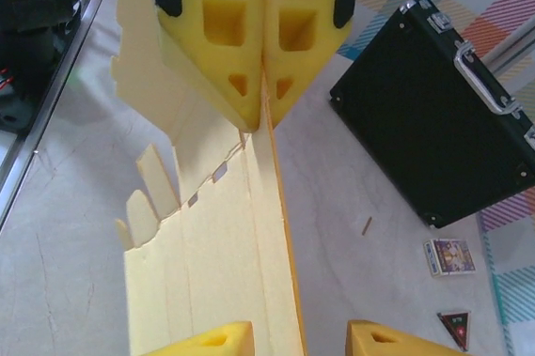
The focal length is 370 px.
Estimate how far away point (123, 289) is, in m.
0.38
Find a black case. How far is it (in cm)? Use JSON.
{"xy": [456, 145], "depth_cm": 51.5}
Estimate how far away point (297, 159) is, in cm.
56.4
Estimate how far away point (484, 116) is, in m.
0.47
